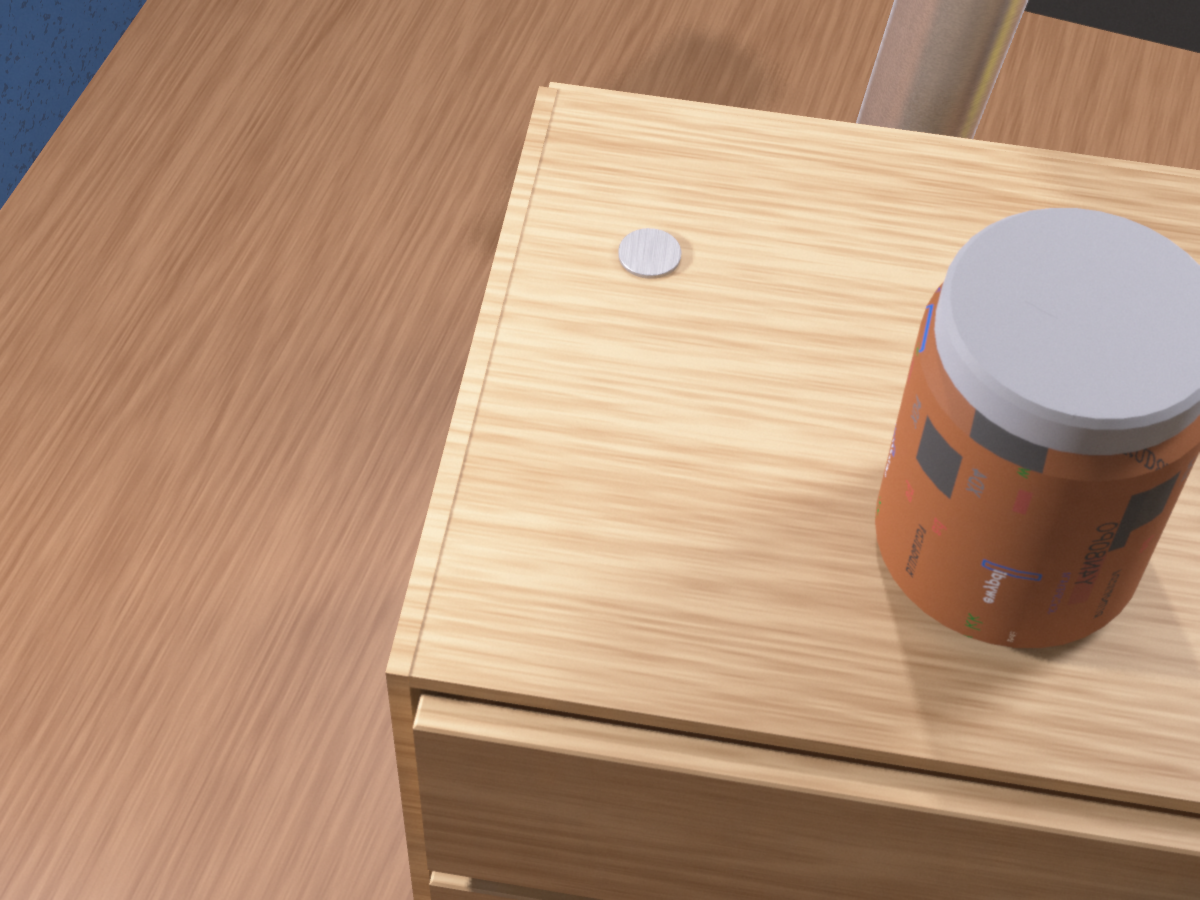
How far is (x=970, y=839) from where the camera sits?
585 millimetres

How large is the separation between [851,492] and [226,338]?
1.812 ft

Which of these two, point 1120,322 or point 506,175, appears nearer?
point 1120,322

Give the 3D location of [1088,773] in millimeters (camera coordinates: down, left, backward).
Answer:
(93, -140, -573)

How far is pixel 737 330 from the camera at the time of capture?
666 mm

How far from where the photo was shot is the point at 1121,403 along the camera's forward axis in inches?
20.08

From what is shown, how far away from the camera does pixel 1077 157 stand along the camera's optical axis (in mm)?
717

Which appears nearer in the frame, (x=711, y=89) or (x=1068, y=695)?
(x=1068, y=695)

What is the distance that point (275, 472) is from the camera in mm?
1045

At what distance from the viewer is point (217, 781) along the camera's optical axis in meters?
0.941

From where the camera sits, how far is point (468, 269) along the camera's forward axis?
1130 millimetres

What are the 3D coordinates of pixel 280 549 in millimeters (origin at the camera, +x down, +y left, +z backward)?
(51, 163, -1017)

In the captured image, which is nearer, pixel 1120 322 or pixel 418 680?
pixel 1120 322

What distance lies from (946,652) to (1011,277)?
0.404ft

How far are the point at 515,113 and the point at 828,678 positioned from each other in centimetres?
68.1

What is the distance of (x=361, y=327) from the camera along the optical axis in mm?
1104

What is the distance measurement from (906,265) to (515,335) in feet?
0.450
